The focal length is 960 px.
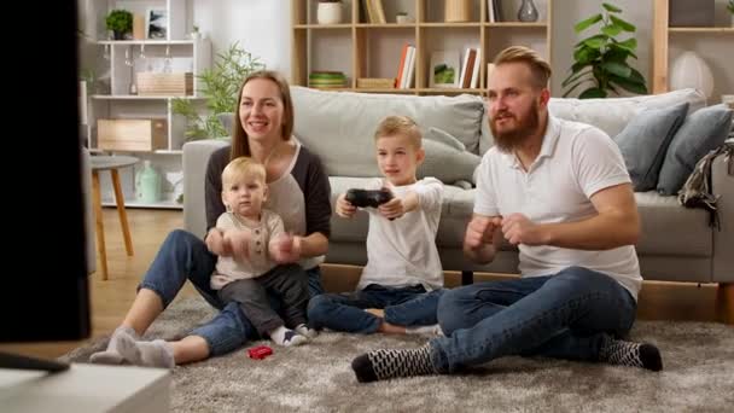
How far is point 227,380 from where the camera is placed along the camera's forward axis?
7.77ft

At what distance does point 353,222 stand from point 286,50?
3.33m

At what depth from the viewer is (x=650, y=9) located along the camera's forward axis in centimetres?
594

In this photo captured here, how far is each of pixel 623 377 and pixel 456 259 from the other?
3.36 ft

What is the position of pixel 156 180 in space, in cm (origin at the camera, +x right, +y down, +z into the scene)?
(-145, -18, 658)

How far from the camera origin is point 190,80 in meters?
6.41

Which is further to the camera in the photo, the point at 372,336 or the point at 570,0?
the point at 570,0

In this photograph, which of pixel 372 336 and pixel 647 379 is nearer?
pixel 647 379

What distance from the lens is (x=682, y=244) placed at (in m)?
3.16

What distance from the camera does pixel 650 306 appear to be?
3.41 metres

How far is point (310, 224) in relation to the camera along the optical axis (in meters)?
2.95

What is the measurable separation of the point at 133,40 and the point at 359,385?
4.68m

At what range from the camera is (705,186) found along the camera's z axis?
3.15m

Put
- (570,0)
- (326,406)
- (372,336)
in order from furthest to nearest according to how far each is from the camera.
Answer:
(570,0), (372,336), (326,406)

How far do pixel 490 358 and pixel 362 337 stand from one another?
585 millimetres

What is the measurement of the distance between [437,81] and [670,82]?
143 cm

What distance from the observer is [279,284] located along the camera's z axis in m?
2.88

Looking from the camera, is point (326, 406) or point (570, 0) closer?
point (326, 406)

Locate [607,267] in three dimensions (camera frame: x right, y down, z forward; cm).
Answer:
(63, 16, 249)

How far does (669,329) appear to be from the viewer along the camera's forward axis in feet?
9.76

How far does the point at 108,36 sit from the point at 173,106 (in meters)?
0.80

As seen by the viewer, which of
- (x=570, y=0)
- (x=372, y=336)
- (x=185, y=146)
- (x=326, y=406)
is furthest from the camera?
(x=570, y=0)

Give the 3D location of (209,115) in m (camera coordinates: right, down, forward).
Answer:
(-1.09, -0.63, 6.59)
